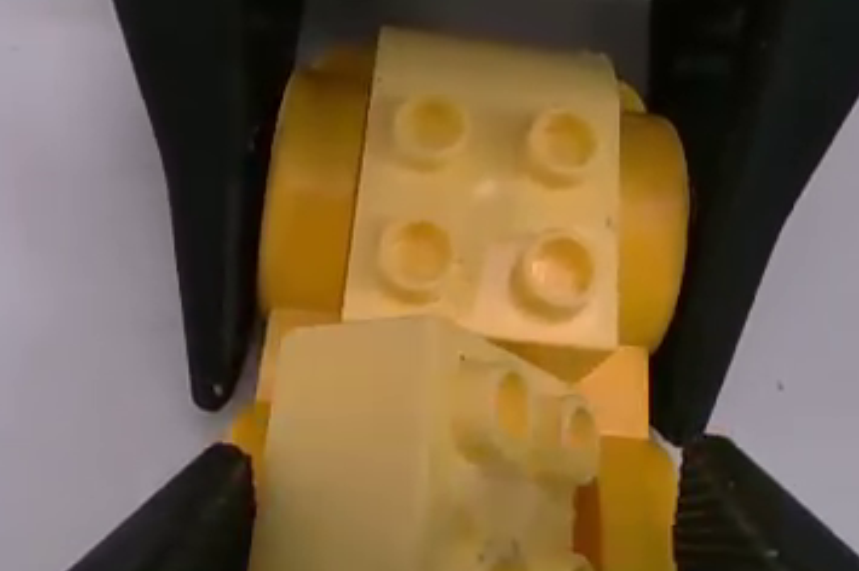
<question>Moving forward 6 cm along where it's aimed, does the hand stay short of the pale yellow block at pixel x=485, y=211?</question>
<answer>Nope.</answer>
